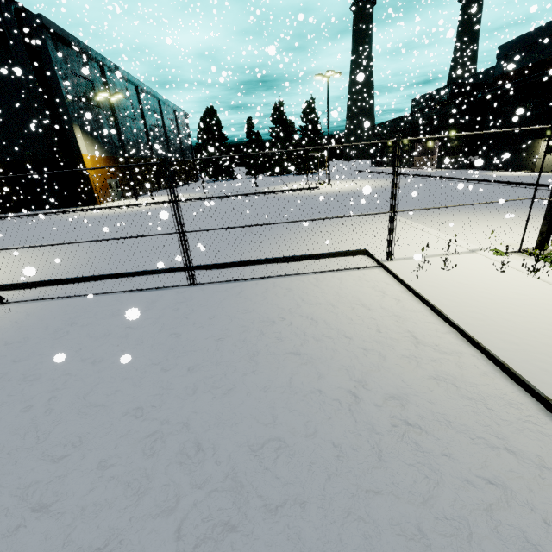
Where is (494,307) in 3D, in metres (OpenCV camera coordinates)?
(3.80, 0.55, 4.80)

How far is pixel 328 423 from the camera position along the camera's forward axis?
3.16 m

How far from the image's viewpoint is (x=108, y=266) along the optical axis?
890 centimetres

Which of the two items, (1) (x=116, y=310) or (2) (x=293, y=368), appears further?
(1) (x=116, y=310)

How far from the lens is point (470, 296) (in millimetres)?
5195

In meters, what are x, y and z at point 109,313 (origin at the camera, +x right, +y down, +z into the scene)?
(-3.74, 0.84, 6.19)

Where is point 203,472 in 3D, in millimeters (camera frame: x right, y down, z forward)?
(-720, 1961, 2758)

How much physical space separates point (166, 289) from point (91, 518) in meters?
5.19

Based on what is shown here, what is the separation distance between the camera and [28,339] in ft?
17.9

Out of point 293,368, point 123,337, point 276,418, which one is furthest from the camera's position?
point 123,337

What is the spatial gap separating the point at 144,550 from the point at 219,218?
52.4 ft

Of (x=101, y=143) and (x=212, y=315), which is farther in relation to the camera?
(x=101, y=143)

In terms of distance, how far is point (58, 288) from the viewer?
8.00 metres

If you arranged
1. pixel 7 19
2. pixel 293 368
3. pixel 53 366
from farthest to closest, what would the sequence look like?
pixel 7 19 → pixel 53 366 → pixel 293 368

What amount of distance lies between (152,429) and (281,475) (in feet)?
5.39

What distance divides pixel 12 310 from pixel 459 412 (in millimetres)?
9299

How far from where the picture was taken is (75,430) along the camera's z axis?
11.0ft

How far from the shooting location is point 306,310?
18.2 ft

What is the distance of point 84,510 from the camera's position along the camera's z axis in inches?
100

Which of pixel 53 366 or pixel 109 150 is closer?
pixel 53 366

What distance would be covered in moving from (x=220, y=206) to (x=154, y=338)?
18.4 meters

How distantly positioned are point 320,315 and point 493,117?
34.9m

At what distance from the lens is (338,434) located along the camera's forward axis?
118 inches
